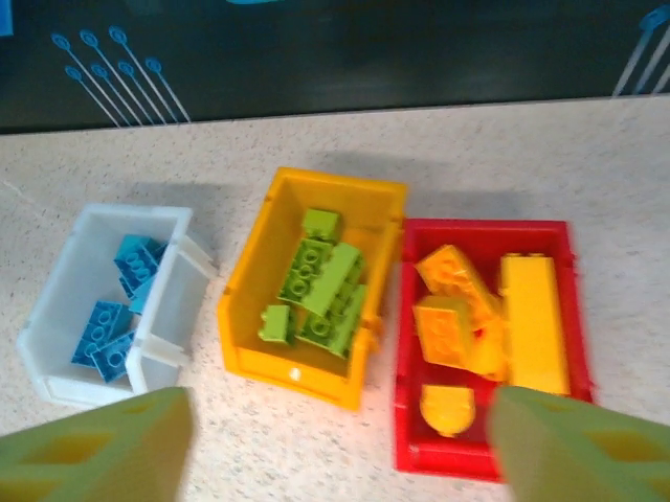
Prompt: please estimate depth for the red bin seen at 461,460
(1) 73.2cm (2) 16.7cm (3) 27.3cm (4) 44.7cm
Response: 3

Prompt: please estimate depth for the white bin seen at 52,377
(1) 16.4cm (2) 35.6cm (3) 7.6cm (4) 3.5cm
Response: 2

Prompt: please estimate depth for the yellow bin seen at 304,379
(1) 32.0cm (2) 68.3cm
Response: 1

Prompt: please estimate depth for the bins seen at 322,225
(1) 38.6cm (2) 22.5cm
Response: 1

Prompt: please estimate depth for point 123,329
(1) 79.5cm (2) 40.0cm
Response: 2

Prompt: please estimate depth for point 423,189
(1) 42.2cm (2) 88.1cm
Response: 1

